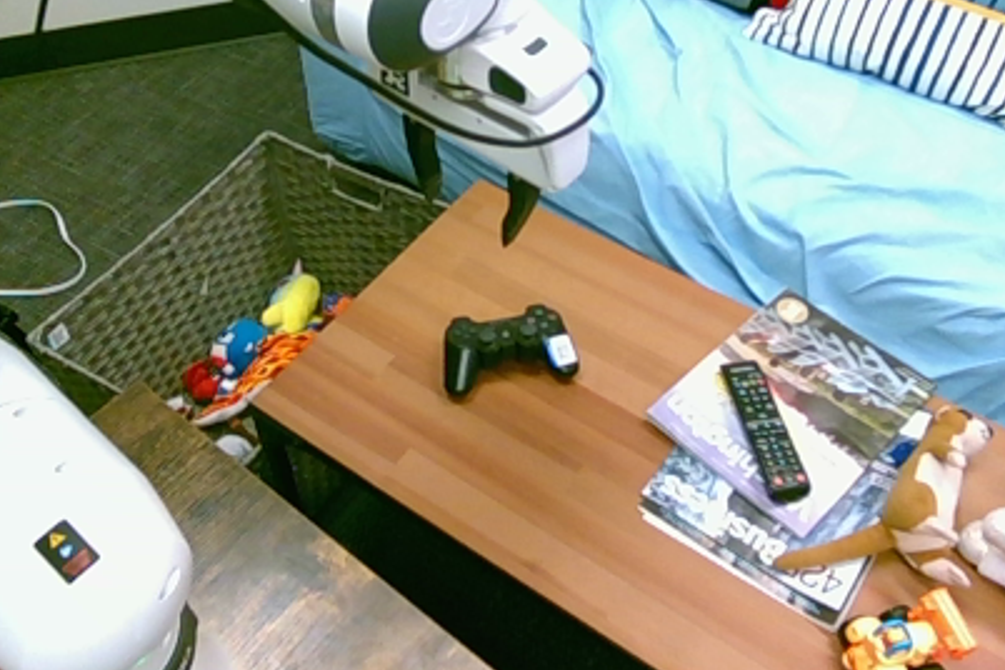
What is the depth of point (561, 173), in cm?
71.3
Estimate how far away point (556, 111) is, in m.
0.687
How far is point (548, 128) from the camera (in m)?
0.685
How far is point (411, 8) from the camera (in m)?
0.564
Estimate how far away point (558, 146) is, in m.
0.695
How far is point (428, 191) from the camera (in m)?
0.858
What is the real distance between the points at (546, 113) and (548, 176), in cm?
5.7
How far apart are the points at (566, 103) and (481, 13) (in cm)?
11.4
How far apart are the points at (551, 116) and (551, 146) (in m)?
0.023
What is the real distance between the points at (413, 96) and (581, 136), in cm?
14.8
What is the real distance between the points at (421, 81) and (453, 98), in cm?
3.4
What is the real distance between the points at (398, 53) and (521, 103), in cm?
12.3
